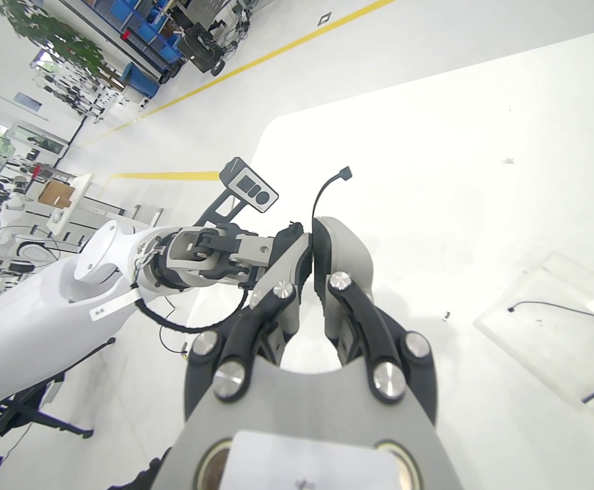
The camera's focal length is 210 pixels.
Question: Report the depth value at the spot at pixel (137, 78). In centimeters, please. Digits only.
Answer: 409.3

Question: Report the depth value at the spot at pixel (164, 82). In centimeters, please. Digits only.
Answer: 424.2

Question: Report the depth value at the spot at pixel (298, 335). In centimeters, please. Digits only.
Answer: 34.2

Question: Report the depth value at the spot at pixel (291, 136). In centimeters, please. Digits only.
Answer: 51.3

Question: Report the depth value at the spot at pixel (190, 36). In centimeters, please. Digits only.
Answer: 275.2

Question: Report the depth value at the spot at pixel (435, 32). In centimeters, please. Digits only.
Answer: 115.1

